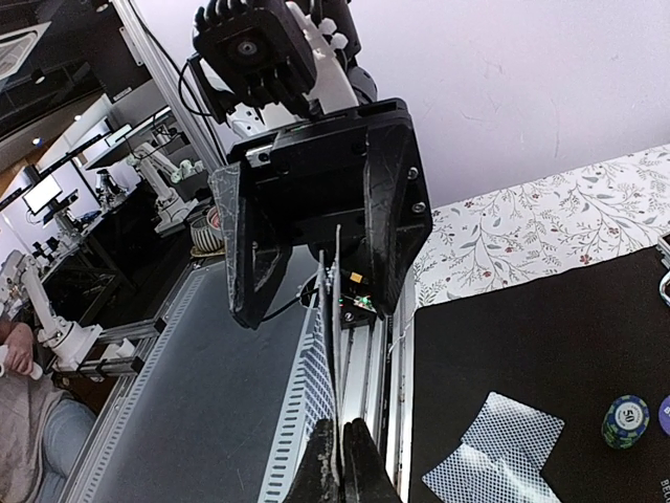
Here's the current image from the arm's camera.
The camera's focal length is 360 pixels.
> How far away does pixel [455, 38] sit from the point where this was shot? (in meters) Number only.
0.517
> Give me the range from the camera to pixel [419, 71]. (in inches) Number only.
22.2
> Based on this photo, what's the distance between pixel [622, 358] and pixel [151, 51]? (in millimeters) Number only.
874
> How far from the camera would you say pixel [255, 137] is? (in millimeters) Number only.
185
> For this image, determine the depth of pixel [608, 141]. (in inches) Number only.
22.0
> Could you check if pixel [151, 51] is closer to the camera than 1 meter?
Yep.
